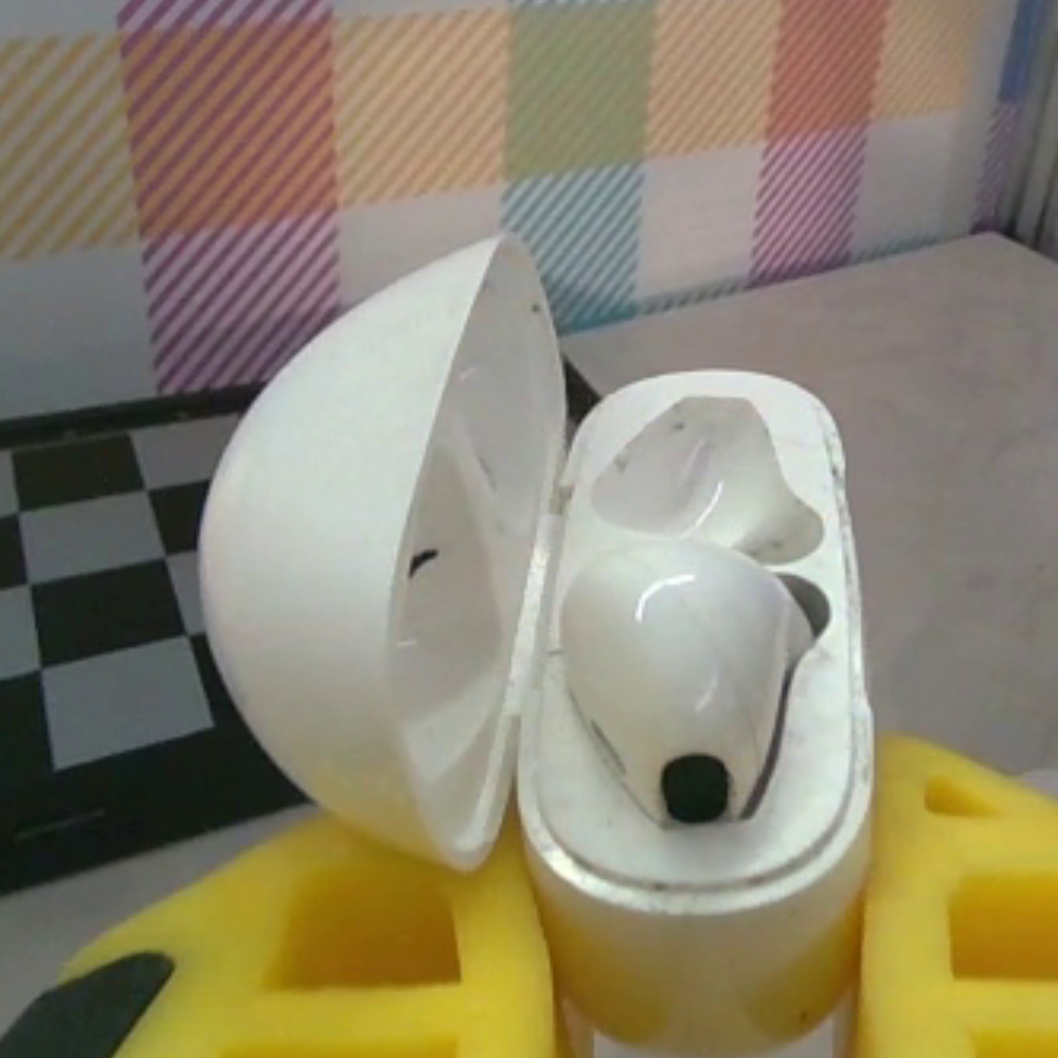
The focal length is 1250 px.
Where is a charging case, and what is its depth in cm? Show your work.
Pixel: (694, 837)
Opposite edges: (278, 371), (866, 842)
Span in the image = √((866 - 278)² + (842 - 371)²) = 753 px
Physical span ≈ 4.2 cm
Depth = focal length × physical span / span in the image = 1250 × 4.2 / 753 = 7.0 cm
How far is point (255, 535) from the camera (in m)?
0.063
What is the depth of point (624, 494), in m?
0.086
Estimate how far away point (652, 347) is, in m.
0.655
